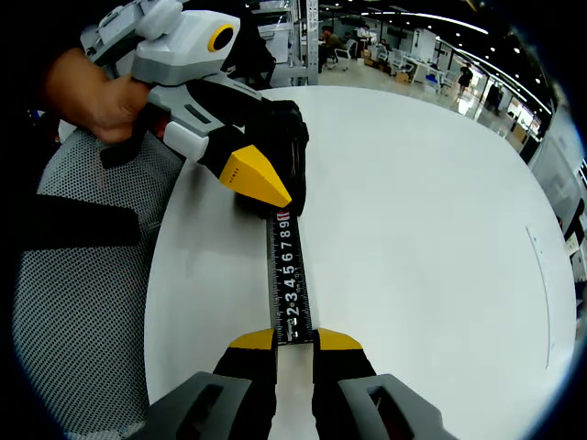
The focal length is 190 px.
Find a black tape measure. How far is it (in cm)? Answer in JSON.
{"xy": [292, 320], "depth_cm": 11.0}
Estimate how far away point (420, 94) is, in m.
2.293
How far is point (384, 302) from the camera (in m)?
0.132
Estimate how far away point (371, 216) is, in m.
0.170
